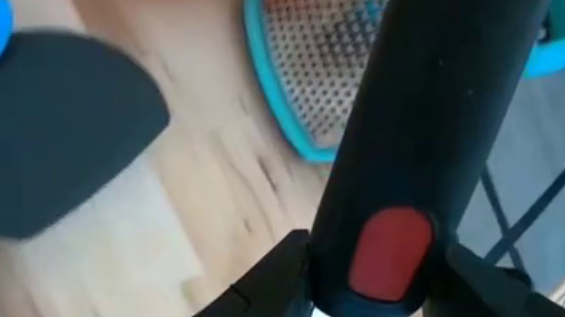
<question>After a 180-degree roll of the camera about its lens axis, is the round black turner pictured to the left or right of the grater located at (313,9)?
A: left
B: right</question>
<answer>B</answer>
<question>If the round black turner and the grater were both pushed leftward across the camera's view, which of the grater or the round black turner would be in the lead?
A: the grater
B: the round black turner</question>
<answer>B</answer>
